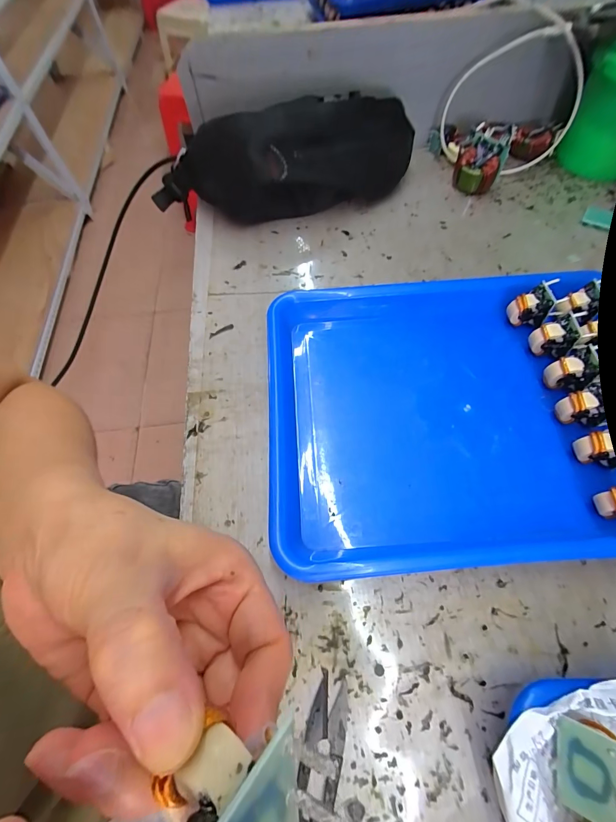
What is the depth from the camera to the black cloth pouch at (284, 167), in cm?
41.9
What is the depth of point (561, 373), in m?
0.283
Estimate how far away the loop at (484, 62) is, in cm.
42.0
